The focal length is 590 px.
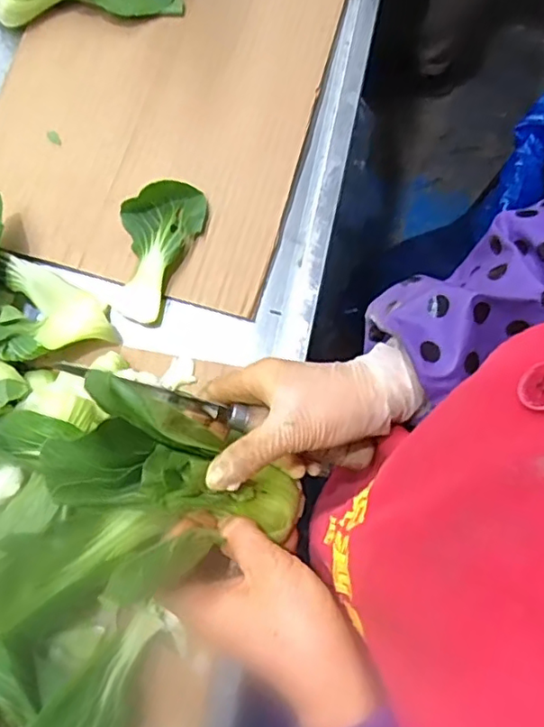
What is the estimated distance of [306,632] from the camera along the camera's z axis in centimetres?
28.8

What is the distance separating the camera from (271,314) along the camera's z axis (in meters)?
0.491

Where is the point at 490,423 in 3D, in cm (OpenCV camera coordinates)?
(8.2, 2.3, 22.7)

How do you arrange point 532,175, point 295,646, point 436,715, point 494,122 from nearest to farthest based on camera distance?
point 436,715
point 295,646
point 532,175
point 494,122

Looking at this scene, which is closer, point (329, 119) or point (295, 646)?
point (295, 646)

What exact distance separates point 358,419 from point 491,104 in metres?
1.266

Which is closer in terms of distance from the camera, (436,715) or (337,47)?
(436,715)

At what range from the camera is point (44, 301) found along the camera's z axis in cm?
45.8

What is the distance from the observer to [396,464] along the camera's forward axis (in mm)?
275

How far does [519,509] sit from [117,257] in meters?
0.383

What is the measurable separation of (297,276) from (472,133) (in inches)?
41.72

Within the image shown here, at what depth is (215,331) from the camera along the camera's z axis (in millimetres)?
488

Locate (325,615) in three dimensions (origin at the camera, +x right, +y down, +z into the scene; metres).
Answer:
(0.026, 0.124, 0.292)

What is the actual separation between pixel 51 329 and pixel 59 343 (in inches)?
0.54

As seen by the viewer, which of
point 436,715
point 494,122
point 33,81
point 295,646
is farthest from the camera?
point 494,122

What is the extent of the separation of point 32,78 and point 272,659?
1.656 ft

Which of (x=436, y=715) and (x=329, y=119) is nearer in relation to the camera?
(x=436, y=715)

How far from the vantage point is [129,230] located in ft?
1.625

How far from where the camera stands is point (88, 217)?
0.497 metres

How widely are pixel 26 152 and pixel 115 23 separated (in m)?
0.150

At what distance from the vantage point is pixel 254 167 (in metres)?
0.506

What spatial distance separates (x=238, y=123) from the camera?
20.46 inches

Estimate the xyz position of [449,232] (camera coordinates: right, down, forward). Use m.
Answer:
(0.341, -0.253, 1.150)
